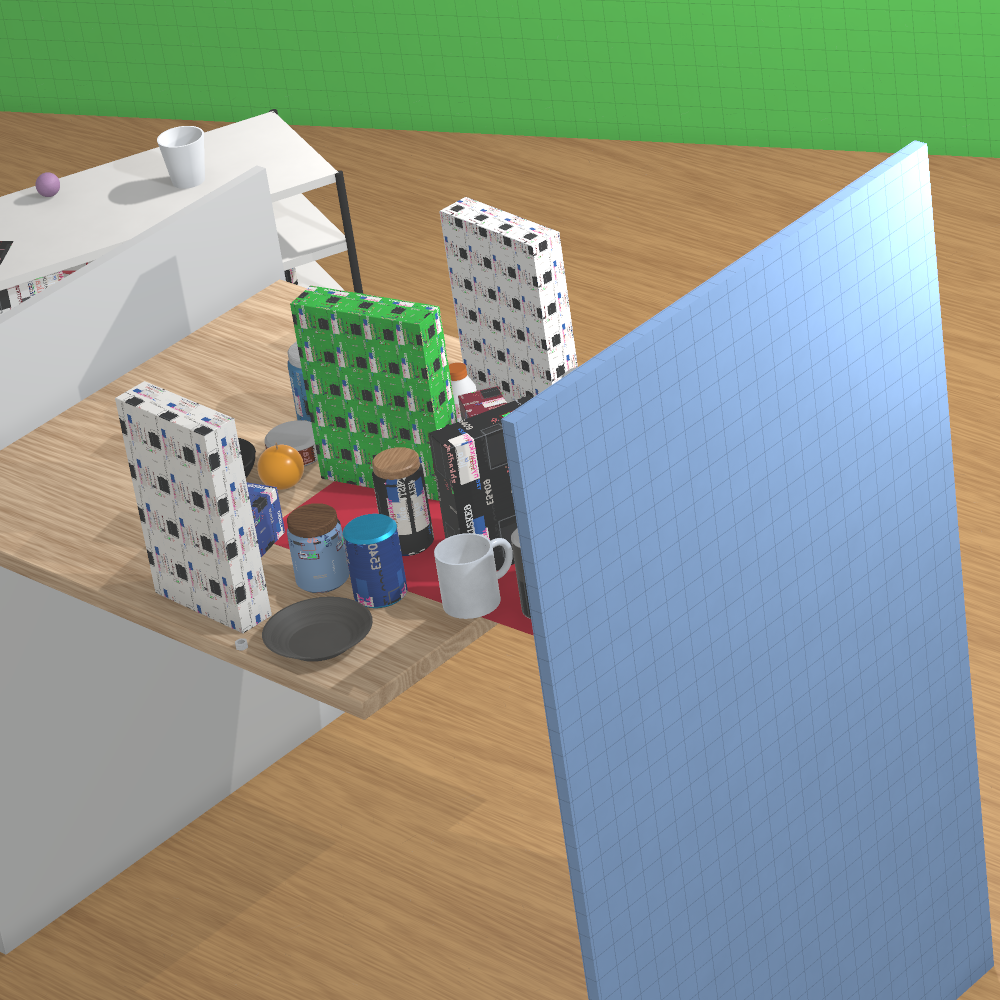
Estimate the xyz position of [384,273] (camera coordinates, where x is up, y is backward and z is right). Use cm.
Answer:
(45.5, -791.2, -23.2)

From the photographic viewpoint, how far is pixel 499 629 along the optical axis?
6.75 m

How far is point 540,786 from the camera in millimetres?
6337

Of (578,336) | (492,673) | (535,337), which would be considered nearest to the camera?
(535,337)

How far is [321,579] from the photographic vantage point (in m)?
5.37

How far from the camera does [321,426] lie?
5590mm

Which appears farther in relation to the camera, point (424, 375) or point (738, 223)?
point (738, 223)

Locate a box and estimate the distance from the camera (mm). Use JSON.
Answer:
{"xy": [508, 299], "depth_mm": 5640}

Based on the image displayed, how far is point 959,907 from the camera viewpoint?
5.68 m

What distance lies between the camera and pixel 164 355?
6.02m

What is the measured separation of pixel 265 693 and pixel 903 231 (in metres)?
1.73

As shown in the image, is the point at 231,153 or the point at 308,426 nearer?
the point at 308,426

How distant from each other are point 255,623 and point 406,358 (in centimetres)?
42.8

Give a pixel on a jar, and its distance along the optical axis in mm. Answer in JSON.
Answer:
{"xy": [404, 497], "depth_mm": 5382}

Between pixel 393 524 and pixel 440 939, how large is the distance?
3.185ft

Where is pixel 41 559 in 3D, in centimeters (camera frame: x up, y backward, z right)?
(-8.4, -555.6, -64.7)

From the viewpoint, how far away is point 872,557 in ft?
17.29

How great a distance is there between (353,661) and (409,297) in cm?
265.5

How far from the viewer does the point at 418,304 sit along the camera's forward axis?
544.4 cm
